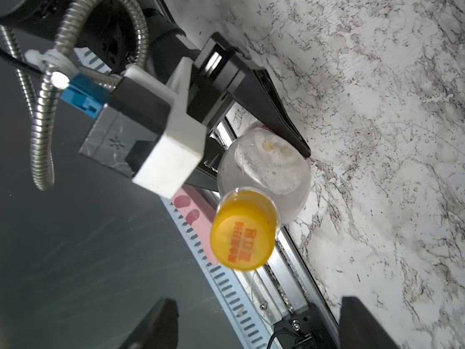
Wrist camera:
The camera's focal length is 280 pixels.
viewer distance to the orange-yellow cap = 11 cm.
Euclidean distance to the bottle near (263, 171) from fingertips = 9 cm.
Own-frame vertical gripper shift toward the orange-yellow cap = Up.
